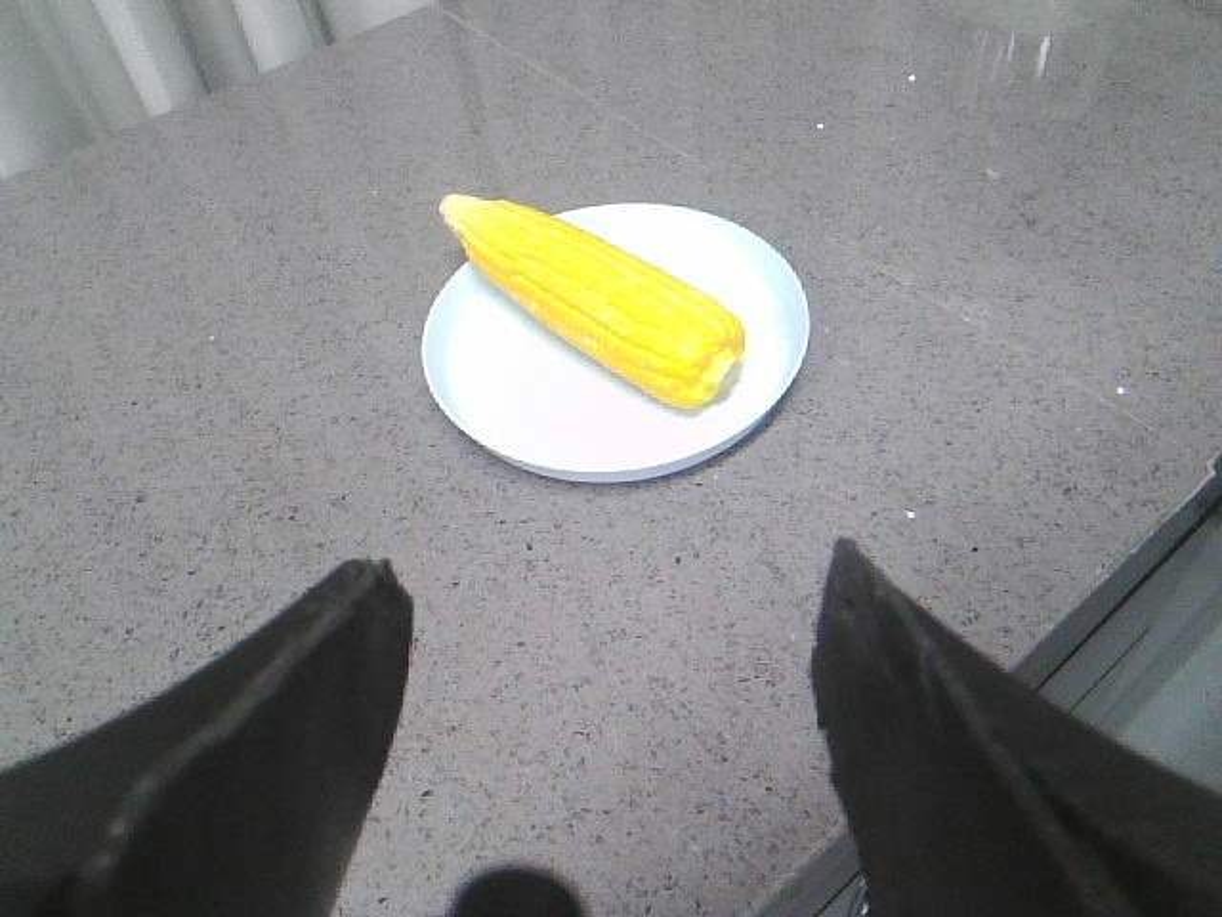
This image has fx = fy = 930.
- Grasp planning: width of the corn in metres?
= 0.048
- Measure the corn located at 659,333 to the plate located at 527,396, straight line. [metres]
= 0.076
